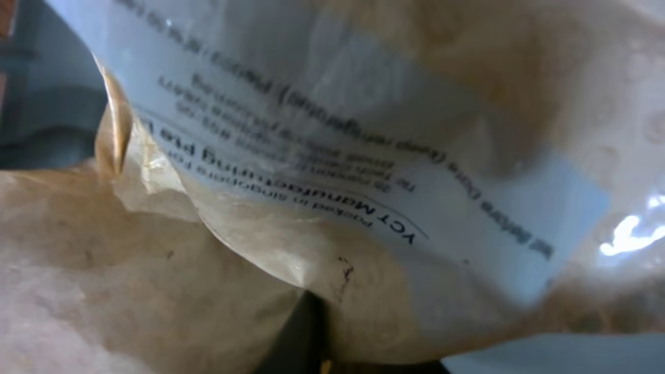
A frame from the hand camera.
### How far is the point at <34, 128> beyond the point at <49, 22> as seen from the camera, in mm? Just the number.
20

